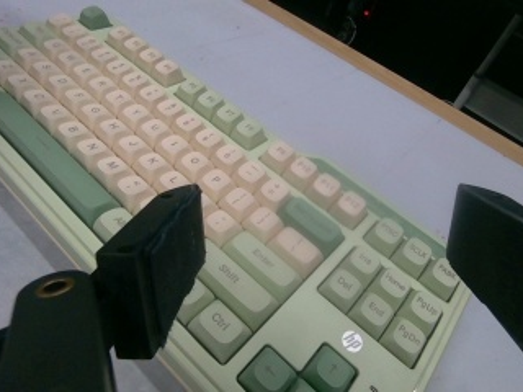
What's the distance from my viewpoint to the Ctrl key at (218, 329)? around 15.1cm
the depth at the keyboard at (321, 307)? around 17.5cm
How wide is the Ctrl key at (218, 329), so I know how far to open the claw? around 2.2cm
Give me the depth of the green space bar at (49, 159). around 18.8cm
